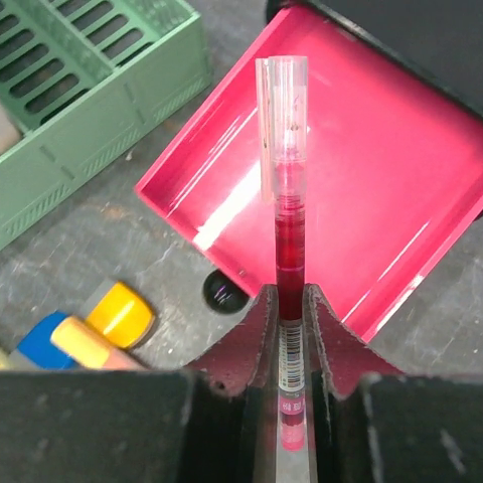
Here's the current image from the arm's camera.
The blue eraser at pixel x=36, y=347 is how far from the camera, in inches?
It's 13.3 in away.
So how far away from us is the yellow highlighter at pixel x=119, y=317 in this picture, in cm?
34.7 cm, roughly.
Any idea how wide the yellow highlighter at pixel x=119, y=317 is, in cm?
Close to 5.4 cm.
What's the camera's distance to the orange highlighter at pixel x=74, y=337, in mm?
327 mm.
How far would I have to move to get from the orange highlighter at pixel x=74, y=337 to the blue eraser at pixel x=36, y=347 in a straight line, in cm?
About 3.8 cm.
